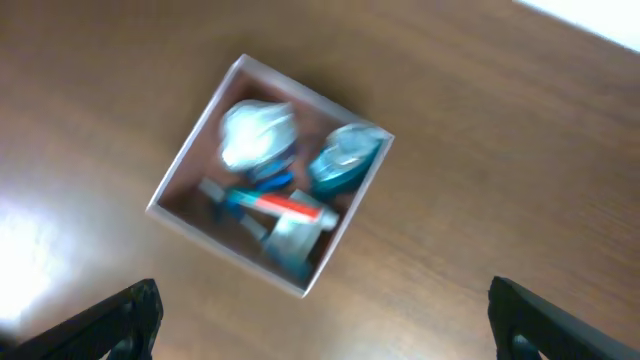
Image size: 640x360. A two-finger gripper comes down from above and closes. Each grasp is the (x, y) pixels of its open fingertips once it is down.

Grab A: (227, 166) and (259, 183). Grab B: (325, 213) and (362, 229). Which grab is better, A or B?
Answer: B

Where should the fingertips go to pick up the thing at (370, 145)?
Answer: [[185, 132], [220, 152]]

